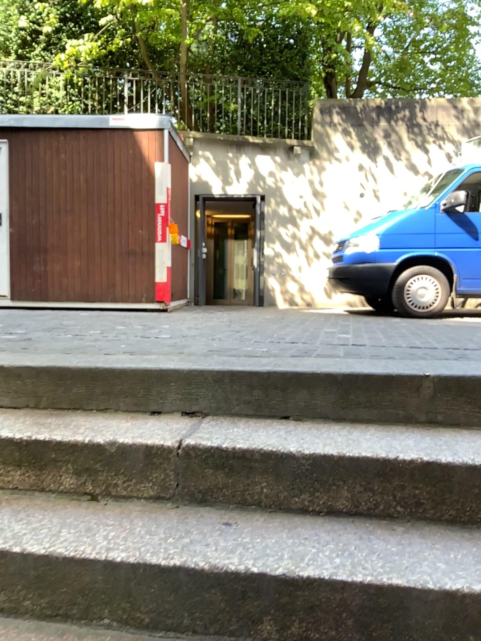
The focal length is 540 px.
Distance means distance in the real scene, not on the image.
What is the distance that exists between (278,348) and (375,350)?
0.40 meters

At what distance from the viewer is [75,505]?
1456mm

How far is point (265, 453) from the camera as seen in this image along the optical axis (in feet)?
4.67

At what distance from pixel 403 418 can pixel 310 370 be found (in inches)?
12.4

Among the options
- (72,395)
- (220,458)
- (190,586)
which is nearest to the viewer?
(190,586)

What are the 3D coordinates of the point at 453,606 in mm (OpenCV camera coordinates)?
(422, 572, 1073)

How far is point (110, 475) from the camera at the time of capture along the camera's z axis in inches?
59.5

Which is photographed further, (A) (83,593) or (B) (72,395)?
(B) (72,395)

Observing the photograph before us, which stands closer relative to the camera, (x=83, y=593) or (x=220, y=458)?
(x=83, y=593)

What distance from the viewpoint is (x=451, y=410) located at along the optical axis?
5.30ft

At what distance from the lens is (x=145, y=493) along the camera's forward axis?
1.50 m

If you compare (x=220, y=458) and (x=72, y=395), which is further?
(x=72, y=395)

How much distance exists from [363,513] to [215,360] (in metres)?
0.78

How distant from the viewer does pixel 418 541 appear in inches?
49.4

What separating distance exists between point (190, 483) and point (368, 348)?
100 cm

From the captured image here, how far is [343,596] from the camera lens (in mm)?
1114

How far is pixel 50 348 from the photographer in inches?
90.0

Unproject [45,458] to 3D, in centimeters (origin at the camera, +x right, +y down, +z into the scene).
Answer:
(-56, 40, 154)

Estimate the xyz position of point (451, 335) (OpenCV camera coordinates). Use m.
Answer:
(0.94, 0.08, 2.41)

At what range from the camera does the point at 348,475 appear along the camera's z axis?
1.39 metres

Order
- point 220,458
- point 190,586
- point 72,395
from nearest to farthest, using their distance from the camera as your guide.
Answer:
point 190,586 → point 220,458 → point 72,395

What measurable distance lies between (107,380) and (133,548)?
27.6 inches

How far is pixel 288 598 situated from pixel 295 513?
0.29 m
